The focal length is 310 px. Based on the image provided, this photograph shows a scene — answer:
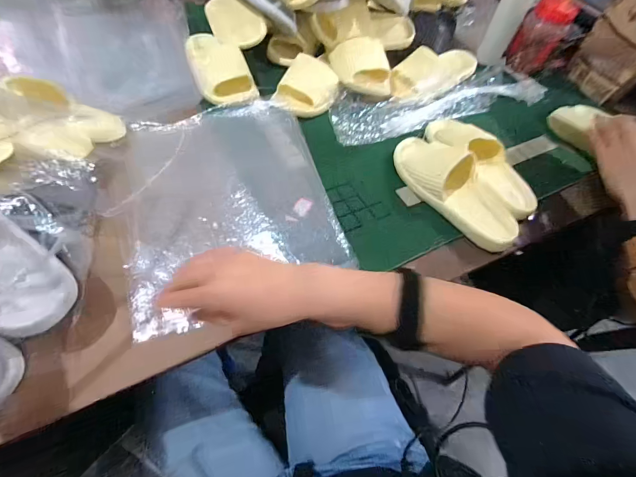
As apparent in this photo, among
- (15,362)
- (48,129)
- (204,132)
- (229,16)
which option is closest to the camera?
(15,362)

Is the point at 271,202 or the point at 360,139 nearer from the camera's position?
the point at 271,202

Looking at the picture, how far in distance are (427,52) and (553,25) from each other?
311mm

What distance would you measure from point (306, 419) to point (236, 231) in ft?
1.027

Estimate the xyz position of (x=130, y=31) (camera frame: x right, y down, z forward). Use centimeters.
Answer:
(-44.2, -48.9, 73.9)

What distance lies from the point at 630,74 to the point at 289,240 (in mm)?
942

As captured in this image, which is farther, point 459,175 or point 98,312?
point 459,175

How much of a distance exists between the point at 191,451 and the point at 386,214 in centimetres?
44.9

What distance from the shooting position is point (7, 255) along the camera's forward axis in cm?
33.9

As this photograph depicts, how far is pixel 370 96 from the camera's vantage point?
26.22 inches

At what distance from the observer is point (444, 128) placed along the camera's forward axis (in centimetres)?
61.9

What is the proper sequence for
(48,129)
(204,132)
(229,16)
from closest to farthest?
1. (48,129)
2. (204,132)
3. (229,16)

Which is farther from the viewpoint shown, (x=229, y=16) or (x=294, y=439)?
(x=229, y=16)

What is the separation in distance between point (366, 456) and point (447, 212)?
38.1 cm

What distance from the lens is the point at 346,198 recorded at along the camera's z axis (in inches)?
20.73

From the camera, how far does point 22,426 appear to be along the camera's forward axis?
33.3 centimetres

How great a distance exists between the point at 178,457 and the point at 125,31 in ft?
2.893

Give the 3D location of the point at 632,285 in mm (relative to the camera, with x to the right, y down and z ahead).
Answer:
(475, 72, 473)

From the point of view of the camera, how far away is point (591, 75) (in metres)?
0.808

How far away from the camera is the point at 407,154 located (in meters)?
0.566

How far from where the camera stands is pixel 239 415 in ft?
1.654

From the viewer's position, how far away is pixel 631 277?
47.4 cm

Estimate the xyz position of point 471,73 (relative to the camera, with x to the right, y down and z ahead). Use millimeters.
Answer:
(364, -393, 744)
